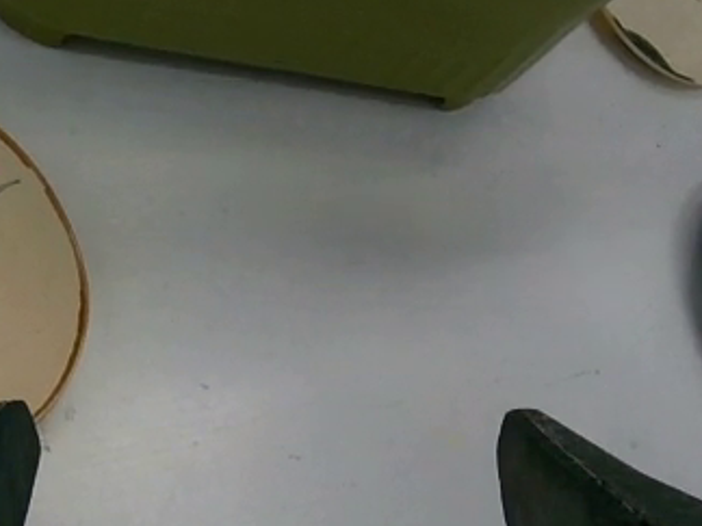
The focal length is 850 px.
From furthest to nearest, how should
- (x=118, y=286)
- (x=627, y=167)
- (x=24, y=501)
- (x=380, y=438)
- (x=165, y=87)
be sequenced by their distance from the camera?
(x=627, y=167) > (x=165, y=87) > (x=380, y=438) > (x=118, y=286) > (x=24, y=501)

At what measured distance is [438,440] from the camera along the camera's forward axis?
0.456 metres

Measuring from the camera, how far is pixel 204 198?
17.91 inches

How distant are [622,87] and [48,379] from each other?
0.470 metres

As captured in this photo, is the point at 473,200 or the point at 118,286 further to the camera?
the point at 473,200

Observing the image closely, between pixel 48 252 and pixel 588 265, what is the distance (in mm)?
337

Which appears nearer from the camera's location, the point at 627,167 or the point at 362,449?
the point at 362,449

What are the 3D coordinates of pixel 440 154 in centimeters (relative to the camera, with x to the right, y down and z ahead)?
(5.5, -6.6, 54.1)

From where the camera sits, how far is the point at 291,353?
44.0 cm

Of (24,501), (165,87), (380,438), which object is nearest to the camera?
(24,501)

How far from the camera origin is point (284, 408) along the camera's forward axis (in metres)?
0.425

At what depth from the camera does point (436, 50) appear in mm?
484

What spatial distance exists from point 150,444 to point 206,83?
21.1cm

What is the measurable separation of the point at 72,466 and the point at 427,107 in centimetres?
31.5

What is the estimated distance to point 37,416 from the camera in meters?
0.355

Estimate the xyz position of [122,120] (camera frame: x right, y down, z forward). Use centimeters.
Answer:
(-12.2, -7.6, 45.3)

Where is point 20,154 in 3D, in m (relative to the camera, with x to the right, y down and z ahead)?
(-0.156, -0.051, 0.395)

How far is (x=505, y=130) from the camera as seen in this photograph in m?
0.575

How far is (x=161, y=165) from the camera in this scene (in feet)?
1.482

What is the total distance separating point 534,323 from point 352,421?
0.142 m

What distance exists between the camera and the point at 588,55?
2.112ft

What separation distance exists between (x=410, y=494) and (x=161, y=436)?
13.4 centimetres

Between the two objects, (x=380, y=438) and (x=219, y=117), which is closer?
(x=380, y=438)
